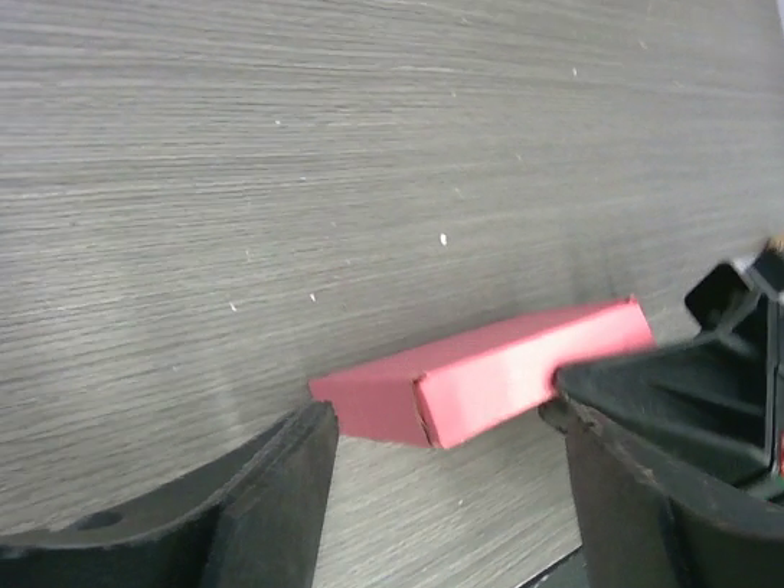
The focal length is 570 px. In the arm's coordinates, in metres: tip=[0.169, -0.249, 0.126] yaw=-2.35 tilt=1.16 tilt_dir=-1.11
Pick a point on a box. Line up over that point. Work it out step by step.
Box: pixel (437, 394)
Going straight down, the gripper lands at: (292, 428)
Error right in the image ≈ 0.019 m
Error up in the image ≈ 0.009 m
Image right, in the arm's axes = (cos(yaw), sin(yaw)) = (cos(-2.35), sin(-2.35)) = (-0.703, -0.711)
Image up, in the arm's axes = (-sin(yaw), cos(yaw)) = (0.711, -0.703)
Move = error right × image right + error up × image up = 0.019 × (-0.703, -0.711) + 0.009 × (0.711, -0.703) = (-0.007, -0.020) m
New position = tip + move = (0.169, -0.249) + (-0.007, -0.020) = (0.162, -0.269) m
Distance to move = √((-0.007)² + (-0.020)²) = 0.021 m
Already lined up (within 0.02 m)? 0.021 ≥ 0.02, so no
